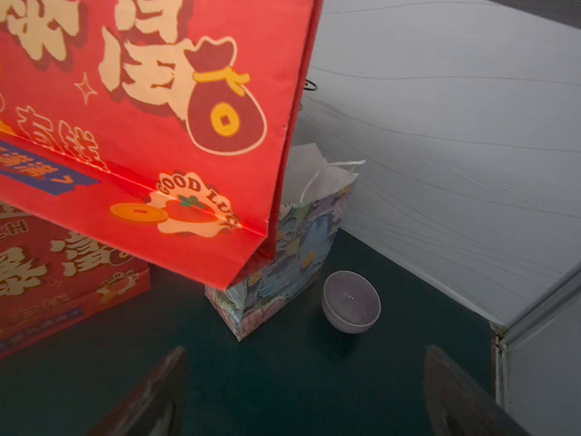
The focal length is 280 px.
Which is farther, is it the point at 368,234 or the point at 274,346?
the point at 368,234

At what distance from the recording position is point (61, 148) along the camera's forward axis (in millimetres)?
191

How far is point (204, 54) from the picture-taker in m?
0.132

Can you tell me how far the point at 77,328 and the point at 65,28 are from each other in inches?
17.74

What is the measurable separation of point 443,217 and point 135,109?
0.647m

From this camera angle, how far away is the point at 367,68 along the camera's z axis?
1.931ft

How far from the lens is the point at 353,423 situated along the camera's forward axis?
0.440m

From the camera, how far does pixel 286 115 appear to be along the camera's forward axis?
0.421 ft

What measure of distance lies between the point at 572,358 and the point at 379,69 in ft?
2.053

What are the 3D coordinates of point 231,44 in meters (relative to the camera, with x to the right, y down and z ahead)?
(-0.027, -0.074, 0.126)

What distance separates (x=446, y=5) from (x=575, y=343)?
618 millimetres

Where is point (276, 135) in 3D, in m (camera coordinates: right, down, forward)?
(-0.006, -0.038, 0.135)

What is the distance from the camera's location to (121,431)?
0.065 m

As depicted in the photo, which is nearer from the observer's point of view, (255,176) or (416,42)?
(255,176)

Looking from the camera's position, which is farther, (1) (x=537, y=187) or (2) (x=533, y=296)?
(2) (x=533, y=296)

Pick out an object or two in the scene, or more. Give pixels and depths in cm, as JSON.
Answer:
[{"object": "small patterned gift bag", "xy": [281, 265], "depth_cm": 44.4}]

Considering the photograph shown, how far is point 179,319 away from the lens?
500mm

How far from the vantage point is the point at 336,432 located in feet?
1.400
